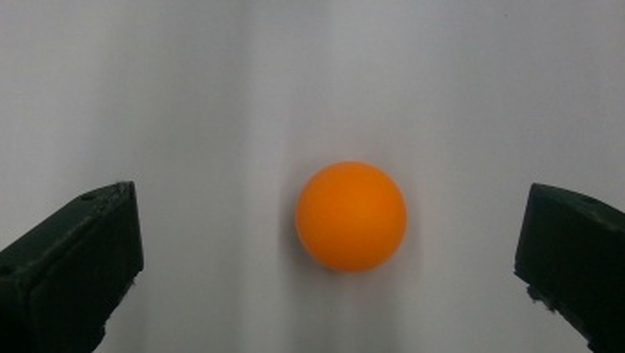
### Figure out whether the surface at column 87, row 185 or the ball at column 350, row 217 is nearer the camera.
The ball at column 350, row 217

### Find out if the surface at column 409, row 48 is farther than 30 cm from the camera
True or false?
False

### depth from camera for the surface at column 515, row 188
In centimetres, please. Roughly is fine.
16 cm

### Is the surface at column 444, row 231 more distant from the camera than 30 cm? True or false?
False

### Checking: how far is the surface at column 290, row 235 from my camera right now, in centimetres? Roughly is fine.
17 cm

### Please tell me the depth of the surface at column 288, row 277 as seen from the camera. In centimetres, please. Roughly is fine.
16 cm

### Taking depth into account, what's the distance between the ball at column 350, row 217 and the surface at column 409, row 48, in centimetres? Roughly is fine.
9 cm

